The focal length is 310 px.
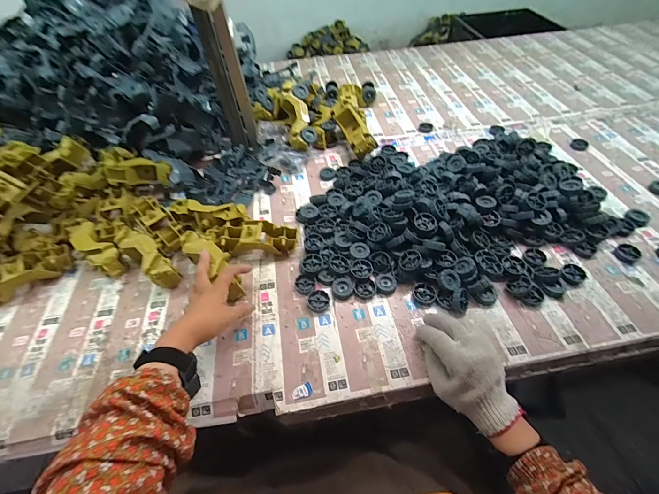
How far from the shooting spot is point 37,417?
45.6 cm

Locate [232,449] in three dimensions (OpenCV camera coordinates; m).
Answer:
(-0.185, 0.385, 0.587)

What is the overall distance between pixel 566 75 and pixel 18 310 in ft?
4.976

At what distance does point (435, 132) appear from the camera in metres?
0.848

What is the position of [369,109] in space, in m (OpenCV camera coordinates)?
(0.119, -0.414, 0.927)

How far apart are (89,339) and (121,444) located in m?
0.339

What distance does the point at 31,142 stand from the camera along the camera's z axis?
68.4 cm

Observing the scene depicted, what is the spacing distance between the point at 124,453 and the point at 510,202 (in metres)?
0.704

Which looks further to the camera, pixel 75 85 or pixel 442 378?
pixel 75 85

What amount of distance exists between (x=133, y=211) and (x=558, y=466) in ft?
2.685

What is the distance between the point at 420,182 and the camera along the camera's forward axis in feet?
2.155

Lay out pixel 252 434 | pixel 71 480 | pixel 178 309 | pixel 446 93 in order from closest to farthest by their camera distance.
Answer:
pixel 71 480 → pixel 178 309 → pixel 252 434 → pixel 446 93

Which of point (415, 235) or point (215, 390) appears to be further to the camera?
point (415, 235)

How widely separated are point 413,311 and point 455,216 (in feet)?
0.670

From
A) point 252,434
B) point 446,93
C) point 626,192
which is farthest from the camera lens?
point 446,93

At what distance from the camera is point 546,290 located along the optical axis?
1.764 ft

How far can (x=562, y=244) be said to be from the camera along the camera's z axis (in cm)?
59.4

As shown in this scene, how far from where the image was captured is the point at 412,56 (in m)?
1.119

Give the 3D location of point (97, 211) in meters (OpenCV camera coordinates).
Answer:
(-0.493, -0.075, 0.656)

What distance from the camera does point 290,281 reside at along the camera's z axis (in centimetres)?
57.4

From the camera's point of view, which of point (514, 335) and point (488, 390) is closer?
point (488, 390)

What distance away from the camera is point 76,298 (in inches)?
22.86

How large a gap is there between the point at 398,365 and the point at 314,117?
656mm
